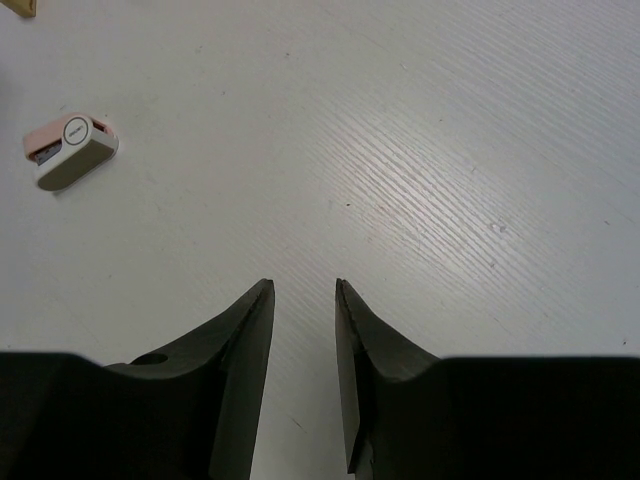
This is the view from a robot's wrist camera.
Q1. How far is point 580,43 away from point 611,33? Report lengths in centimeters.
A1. 1.7 cm

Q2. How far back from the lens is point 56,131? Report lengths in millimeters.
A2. 282 mm

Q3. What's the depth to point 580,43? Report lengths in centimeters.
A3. 23.8 cm

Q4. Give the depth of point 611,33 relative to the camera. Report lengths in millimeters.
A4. 235 mm

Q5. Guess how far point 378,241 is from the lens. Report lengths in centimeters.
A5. 25.1 cm

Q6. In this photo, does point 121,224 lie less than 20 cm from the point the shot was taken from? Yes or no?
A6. No

